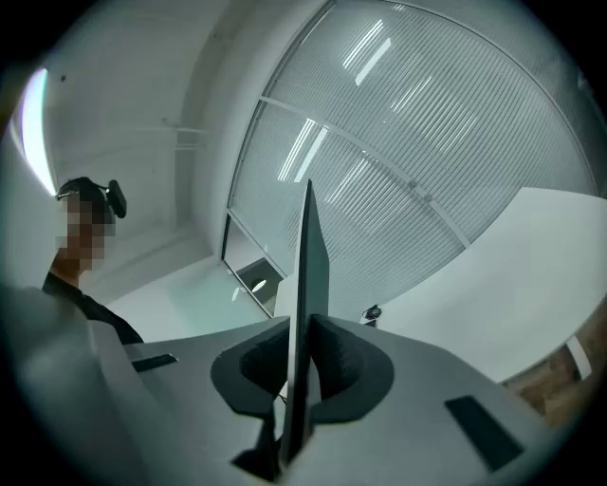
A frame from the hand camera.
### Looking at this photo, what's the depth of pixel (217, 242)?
About 2063 mm from the camera.

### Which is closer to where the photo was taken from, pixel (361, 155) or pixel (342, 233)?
Pixel (361, 155) is closer to the camera.

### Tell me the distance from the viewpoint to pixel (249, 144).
Somewhere near 1238 mm.

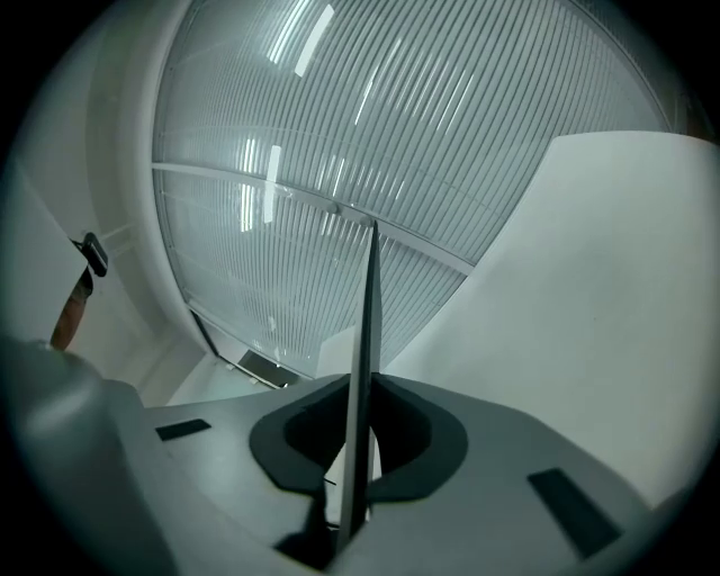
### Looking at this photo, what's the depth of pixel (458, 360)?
About 361 mm from the camera.

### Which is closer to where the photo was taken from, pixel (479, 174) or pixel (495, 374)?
Pixel (495, 374) is closer to the camera.

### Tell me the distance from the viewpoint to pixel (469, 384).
Somewhere near 291 mm.

